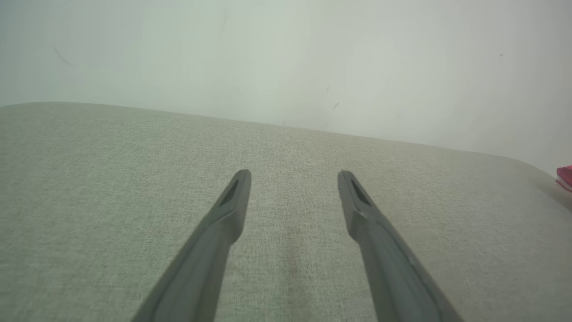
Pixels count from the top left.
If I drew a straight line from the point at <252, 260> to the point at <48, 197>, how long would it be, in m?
The distance is about 0.164 metres.
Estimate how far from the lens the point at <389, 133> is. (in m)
The point at <389, 133> sits about 0.600 metres away.
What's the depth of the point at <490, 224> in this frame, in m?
The point at <490, 224> sits about 0.229 metres away.
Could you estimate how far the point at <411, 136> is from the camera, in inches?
About 24.1 inches from the camera.
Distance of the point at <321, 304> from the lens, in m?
Estimated at 0.133 metres.
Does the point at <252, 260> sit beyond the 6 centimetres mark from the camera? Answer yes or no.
yes
